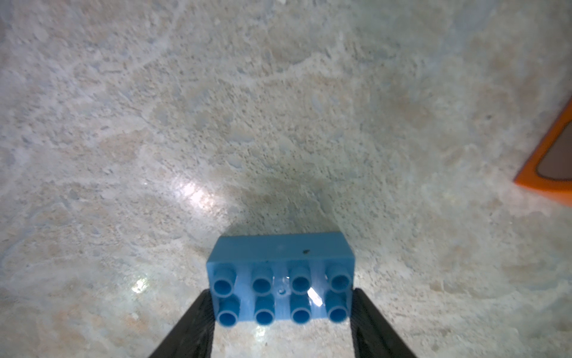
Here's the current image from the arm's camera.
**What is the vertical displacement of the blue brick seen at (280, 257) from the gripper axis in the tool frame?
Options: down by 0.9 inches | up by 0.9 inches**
up by 0.9 inches

